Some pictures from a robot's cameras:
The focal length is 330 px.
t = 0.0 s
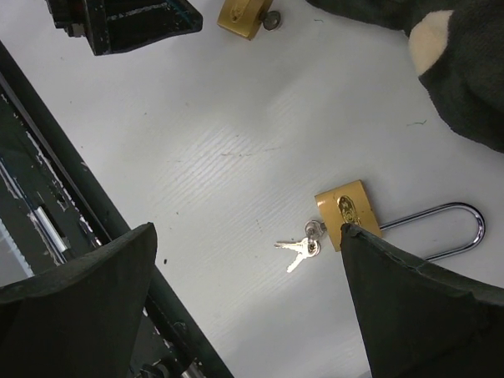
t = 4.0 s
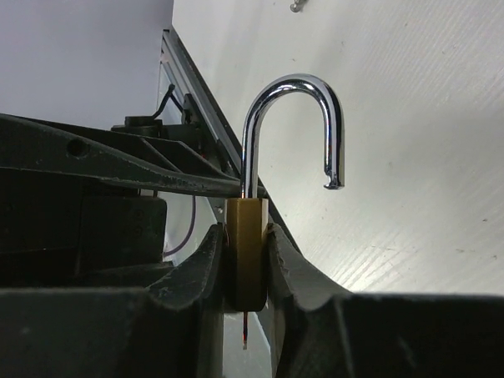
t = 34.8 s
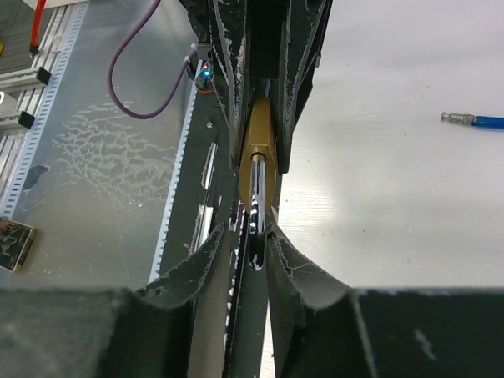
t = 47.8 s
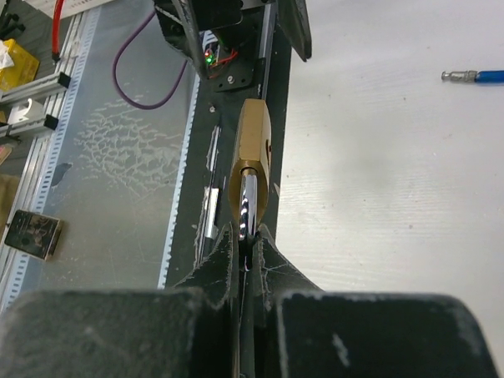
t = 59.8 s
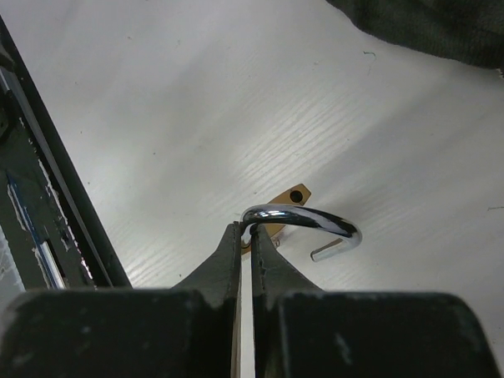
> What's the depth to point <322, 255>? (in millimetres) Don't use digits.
two hundred forty-eight millimetres
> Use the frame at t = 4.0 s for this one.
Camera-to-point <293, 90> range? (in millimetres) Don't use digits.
one hundred sixteen millimetres
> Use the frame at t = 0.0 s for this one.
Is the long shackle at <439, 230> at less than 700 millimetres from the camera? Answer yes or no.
yes
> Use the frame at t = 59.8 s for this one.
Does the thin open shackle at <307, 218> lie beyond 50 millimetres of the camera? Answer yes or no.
yes
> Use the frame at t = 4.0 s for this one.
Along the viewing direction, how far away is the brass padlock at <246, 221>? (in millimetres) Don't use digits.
one hundred eleven millimetres
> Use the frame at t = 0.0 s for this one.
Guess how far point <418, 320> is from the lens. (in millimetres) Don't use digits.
eighty-one millimetres
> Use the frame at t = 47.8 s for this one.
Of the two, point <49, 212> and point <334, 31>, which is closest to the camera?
point <334, 31>
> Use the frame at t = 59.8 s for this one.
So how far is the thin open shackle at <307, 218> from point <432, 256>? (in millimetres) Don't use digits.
one hundred fifty-six millimetres
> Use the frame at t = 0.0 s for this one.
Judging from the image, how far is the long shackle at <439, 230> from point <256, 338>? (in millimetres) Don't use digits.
two hundred ten millimetres
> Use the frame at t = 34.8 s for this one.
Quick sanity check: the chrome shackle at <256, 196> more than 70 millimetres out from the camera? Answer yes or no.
yes
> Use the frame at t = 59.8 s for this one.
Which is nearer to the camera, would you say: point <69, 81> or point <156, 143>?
point <156, 143>
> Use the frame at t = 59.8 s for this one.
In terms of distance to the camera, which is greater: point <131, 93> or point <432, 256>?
point <131, 93>
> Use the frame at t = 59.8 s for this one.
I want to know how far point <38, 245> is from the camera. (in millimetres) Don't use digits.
three hundred ninety-seven millimetres
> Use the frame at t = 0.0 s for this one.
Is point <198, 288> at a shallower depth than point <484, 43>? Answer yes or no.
no
